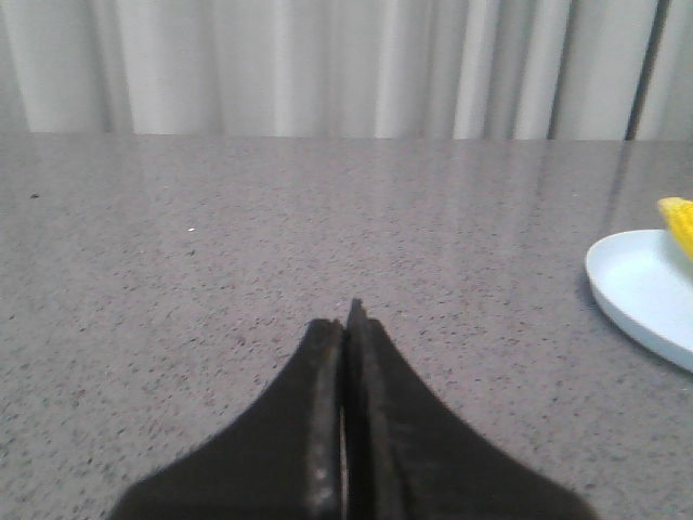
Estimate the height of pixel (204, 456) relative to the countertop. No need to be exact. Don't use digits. Fourteen centimetres.
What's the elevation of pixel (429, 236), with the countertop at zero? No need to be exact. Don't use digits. Zero centimetres.
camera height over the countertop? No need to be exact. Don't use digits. Twenty centimetres.
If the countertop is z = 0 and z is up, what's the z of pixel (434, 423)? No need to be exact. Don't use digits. Fourteen centimetres.
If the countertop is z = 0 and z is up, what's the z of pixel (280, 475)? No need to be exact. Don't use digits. Fifteen centimetres.
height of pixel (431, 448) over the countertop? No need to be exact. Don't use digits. Fourteen centimetres.
